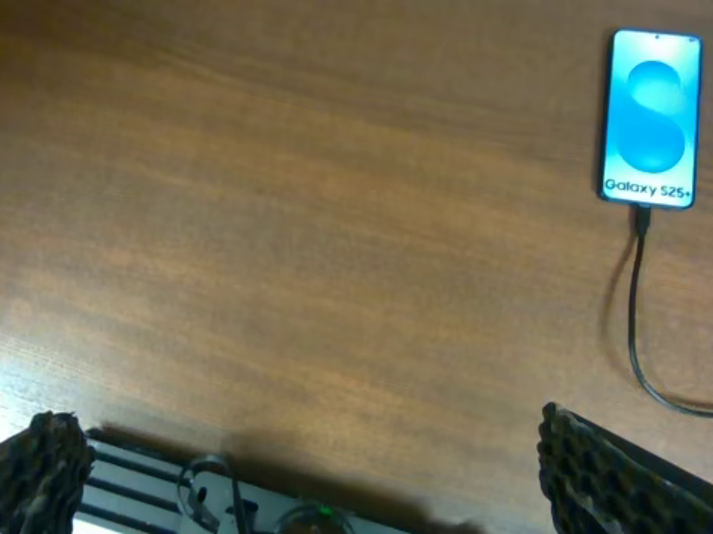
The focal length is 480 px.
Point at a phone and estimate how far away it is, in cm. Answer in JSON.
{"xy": [654, 86], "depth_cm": 41.2}
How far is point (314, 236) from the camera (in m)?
0.412
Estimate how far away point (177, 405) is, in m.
0.395
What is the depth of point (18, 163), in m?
0.430
